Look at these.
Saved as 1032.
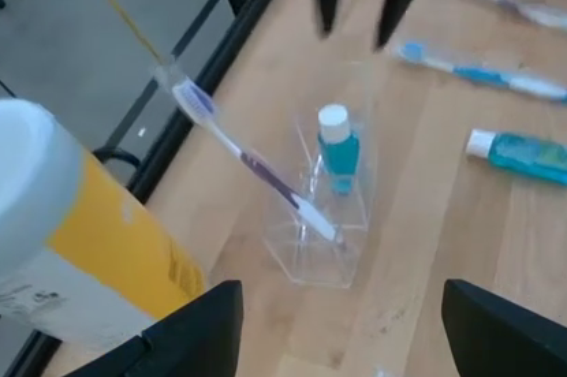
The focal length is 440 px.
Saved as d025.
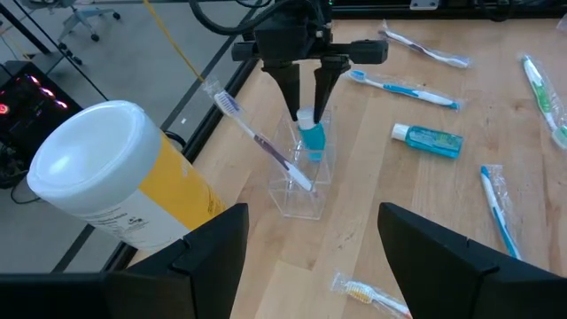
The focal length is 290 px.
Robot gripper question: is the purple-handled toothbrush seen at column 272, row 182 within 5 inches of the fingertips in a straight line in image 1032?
No

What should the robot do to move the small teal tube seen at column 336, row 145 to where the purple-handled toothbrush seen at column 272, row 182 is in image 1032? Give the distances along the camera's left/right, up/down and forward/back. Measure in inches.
Left 2.0 inches, down 1.2 inches and back 0.7 inches

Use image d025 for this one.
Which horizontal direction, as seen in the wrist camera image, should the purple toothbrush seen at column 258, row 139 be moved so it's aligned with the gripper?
Right

